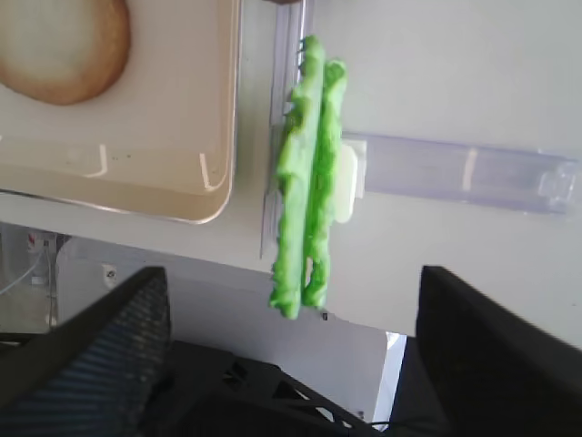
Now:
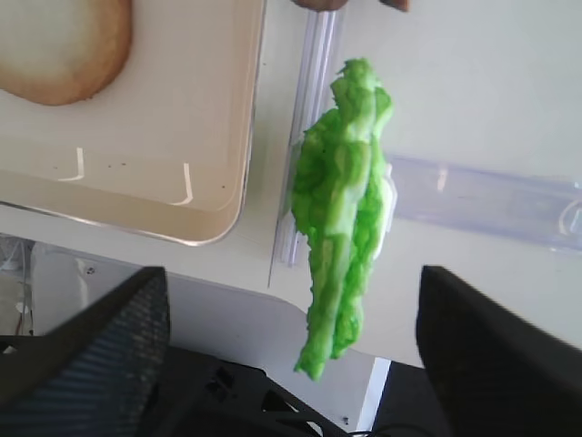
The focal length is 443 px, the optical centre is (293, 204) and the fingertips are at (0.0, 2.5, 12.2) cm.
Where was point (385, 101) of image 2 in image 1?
[339, 73]
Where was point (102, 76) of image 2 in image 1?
[105, 76]
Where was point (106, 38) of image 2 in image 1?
[107, 42]
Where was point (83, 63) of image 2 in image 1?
[88, 65]
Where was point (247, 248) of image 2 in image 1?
[240, 226]
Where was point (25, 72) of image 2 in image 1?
[39, 77]
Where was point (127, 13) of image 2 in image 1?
[125, 20]
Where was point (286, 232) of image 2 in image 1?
[273, 208]
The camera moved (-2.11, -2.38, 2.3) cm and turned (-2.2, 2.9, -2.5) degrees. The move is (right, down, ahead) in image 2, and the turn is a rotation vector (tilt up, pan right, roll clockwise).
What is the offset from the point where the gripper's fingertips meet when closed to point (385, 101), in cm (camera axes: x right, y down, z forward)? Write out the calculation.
Match in image 1: (339, 73)
Lens distortion: small
Without the rotation = (339, 73) rotated by (2.2, -2.9, 2.5) degrees = (323, 57)
Shift in x = 323 - 385 = -62 px
Pixels from centre = 323 - 293 = 30 px
Depth = (focal length * move right - pixels from centre * move ahead) / shift = (443 * (-2.11) - 30 * 2.3) / (-62) = (-934.73 - 69) / (-62) = -1003.73 / (-62) = 16.2 cm
Right of the camera = (x - centre x) * depth / focal length = (385 - 293) * 16.2 / 443 = 3.4 cm
Down from the camera = (y - centre y) * depth / focal length = (101 - 204) * 16.2 / 443 = -3.8 cm
From the fingertips = (right, down, depth) - fingertips = (3.4, -3.8, 16.2) - (0.0, 2.5, 12.2) = (3.4, -6.3, 4.0) cm
Between the fingers? no
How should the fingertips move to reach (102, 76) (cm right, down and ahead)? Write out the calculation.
Match in image 1: (105, 76)
Lens distortion: small
Without the rotation = (105, 76) rotated by (2.2, -2.9, 2.5) degrees = (82, 45)
Shift in y = 45 - 76 = -31 px
Pixels from centre = 45 - 204 = -159 px
Depth = (focal length * move down - pixels from centre * move ahead) / shift = (443 * (-2.38) - (-159) * 2.3) / (-31) = (-1054.34 - (-365.7)) / (-31) = -688.64 / (-31) = 22.2 cm
Right of the camera ≈ -9.4 cm
Down from the camera ≈ -6.3 cm
From the fingertips = (right, down, depth) - fingertips = (-9.4, -6.3, 22.2) - (0.0, 2.5, 12.2) = (-9.4, -8.8, 10.0) cm
Between the fingers? no
